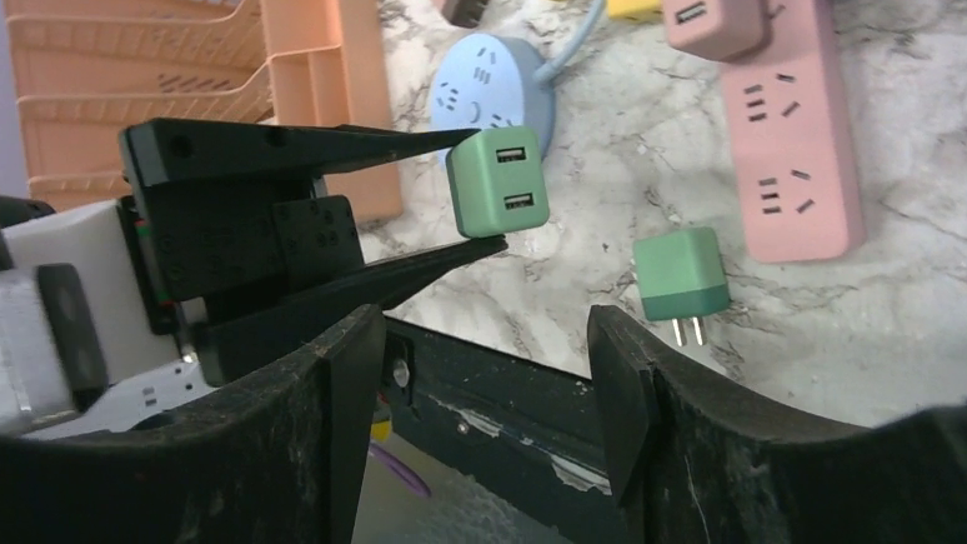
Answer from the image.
When the pink power strip and the teal square plug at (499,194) are slid together sideways, which edge of the teal square plug makes contact, right or left?
right
If something is placed just left of the teal square plug in the picture, is it on the side of the teal square plug that faces the pink power strip?
no
If y counts upward from the bottom of the image, does min(y of the teal square plug, y of the pink power strip) equal the y of the teal square plug?
yes
